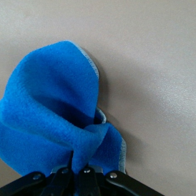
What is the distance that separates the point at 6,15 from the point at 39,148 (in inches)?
6.24

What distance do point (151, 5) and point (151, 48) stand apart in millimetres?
40

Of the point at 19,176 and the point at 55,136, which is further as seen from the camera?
the point at 19,176

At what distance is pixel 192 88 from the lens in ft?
0.503

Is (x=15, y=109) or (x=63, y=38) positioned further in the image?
(x=63, y=38)

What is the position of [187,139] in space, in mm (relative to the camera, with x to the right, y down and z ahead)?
(86, 40, 158)

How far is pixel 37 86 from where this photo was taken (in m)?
0.131

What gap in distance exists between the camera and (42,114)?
0.114m

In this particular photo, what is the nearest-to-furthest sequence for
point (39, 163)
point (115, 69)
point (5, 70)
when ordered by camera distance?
point (39, 163)
point (115, 69)
point (5, 70)

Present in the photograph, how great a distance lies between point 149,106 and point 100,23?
0.320 feet

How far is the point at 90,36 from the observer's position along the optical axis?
167 mm

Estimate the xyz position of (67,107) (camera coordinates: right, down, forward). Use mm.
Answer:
(-29, 9, 150)

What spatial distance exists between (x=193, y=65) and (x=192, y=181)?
113mm

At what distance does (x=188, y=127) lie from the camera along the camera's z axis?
0.157 meters

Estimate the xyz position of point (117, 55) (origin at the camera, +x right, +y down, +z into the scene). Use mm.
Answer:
(19, -43, 164)

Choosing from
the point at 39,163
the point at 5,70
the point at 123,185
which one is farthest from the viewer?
the point at 5,70

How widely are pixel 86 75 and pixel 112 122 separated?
5.7cm

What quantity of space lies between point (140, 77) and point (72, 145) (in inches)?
3.69

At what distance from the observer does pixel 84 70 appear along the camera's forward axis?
14.9cm

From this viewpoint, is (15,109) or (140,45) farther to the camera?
(140,45)

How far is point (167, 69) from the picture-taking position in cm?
15.6

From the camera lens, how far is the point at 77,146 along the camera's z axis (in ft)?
0.376

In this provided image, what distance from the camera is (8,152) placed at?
149 millimetres
